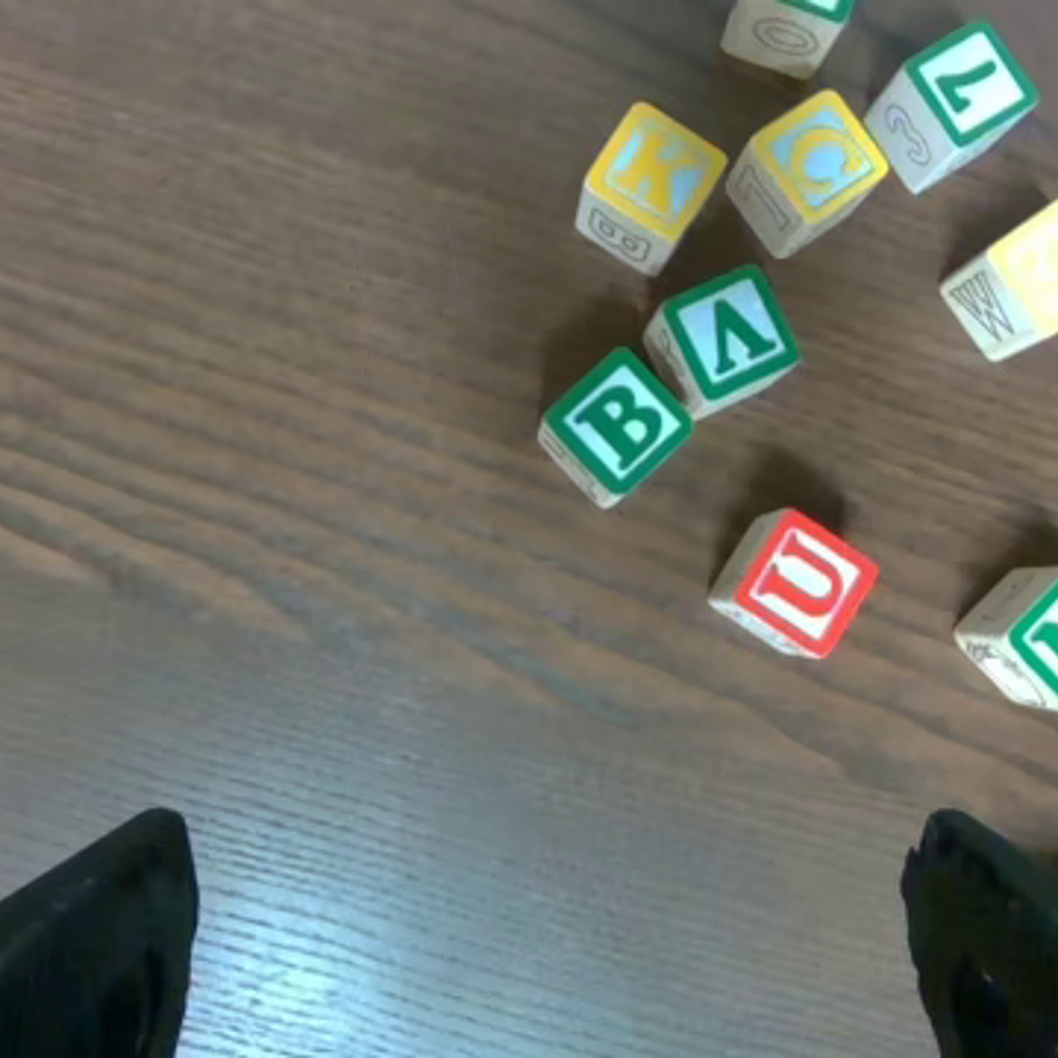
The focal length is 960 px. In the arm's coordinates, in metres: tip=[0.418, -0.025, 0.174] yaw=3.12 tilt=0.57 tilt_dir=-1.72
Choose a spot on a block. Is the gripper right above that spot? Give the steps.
Block: at (659, 166)
Spot straight below the gripper: (486, 714)
Error right in the image ≈ 0.043 m
Error up in the image ≈ 0.150 m
Image right, in the arm's axes = (cos(yaw), sin(yaw)) = (cos(3.12), sin(3.12)) = (-1.000, 0.022)
Image up, in the arm's axes = (-sin(yaw), cos(yaw)) = (-0.022, -1.000)
Move = error right × image right + error up × image up = 0.043 × (-1.000, 0.022) + 0.150 × (-0.022, -1.000) = (-0.046, -0.149) m
New position = tip + move = (0.418, -0.025) + (-0.046, -0.149) = (0.372, -0.174) m
Distance to move = √((-0.046)² + (-0.149)²) = 0.156 m
Lined up (within 0.02 m)? 0.156 ≥ 0.02, so no
